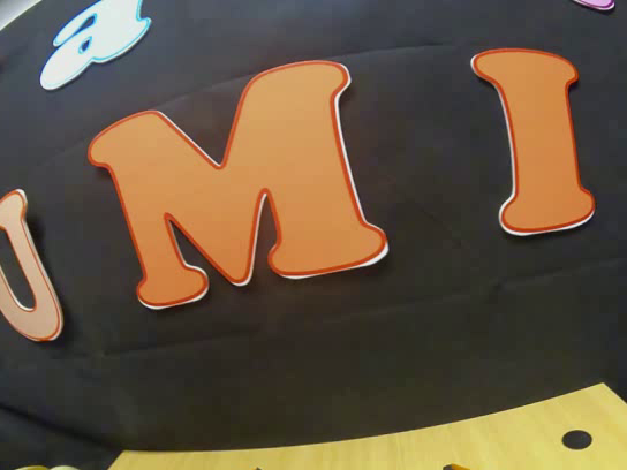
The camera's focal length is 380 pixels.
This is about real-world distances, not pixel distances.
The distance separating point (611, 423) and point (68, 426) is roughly 112 cm.
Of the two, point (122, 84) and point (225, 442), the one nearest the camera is point (122, 84).
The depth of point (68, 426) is 60 cm.
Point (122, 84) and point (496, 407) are 84 cm apart.
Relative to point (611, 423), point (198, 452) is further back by 21 cm.
